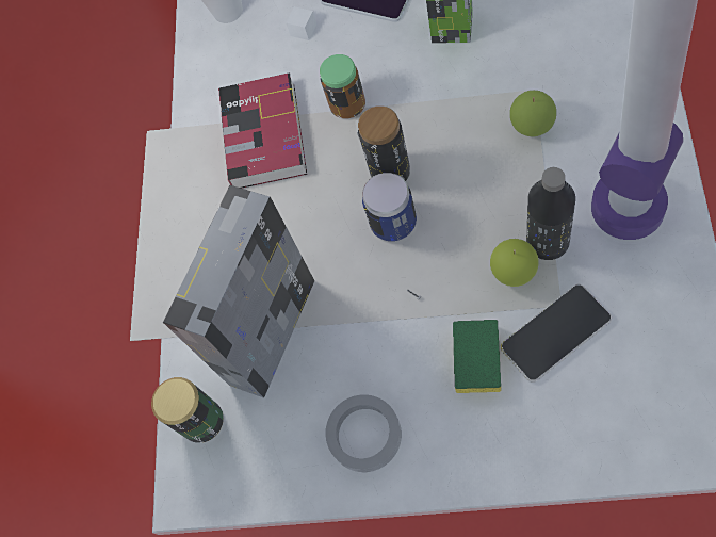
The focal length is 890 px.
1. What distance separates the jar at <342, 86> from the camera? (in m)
1.4 m
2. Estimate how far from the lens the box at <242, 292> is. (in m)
1.1 m
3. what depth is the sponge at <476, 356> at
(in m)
1.3 m
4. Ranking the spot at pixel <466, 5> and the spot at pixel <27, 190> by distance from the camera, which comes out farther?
The spot at pixel <27, 190>
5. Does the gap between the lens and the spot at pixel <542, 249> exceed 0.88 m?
Yes
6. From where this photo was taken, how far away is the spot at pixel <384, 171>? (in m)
1.4 m
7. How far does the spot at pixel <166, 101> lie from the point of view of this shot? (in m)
2.5 m
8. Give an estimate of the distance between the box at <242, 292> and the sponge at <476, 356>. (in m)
0.4 m
